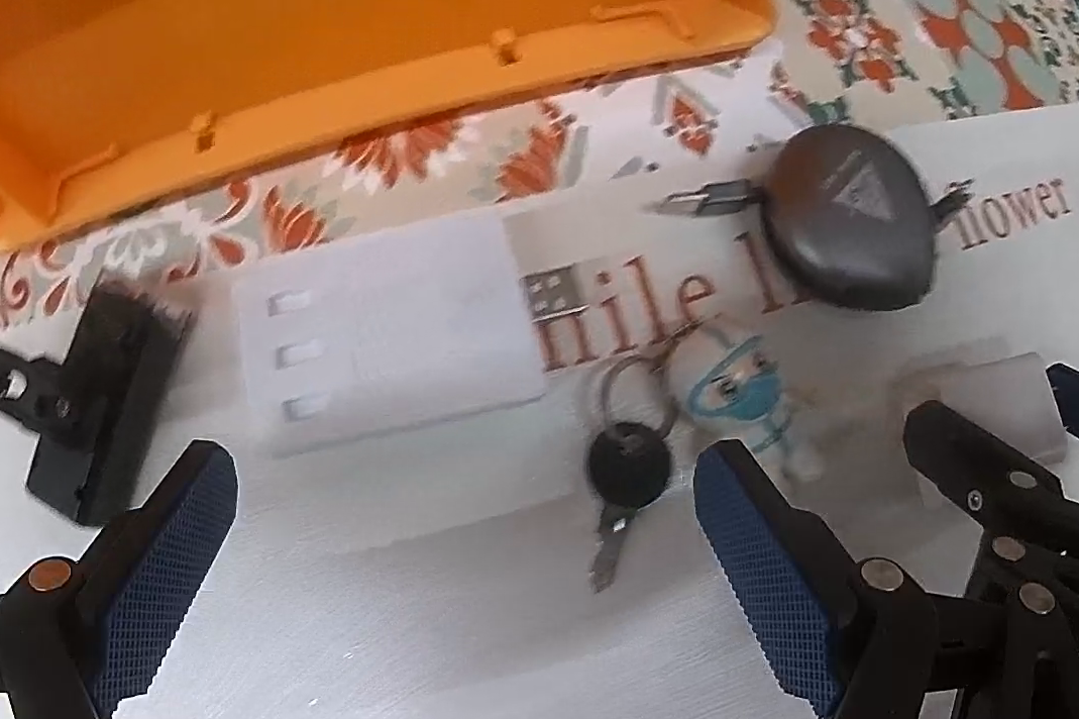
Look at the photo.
The longest measurement of the white flat multi-port hub at (388, 340) is around seven centimetres.
A grasp on the white flat multi-port hub at (388, 340) requires a jaw opening of about five centimetres.
The straight-line distance between the white flat multi-port hub at (388, 340) and the black clip-like bracket at (90, 401) is eight centimetres.
Seen from the camera, the white flat multi-port hub at (388, 340) lies at a depth of fifteen centimetres.
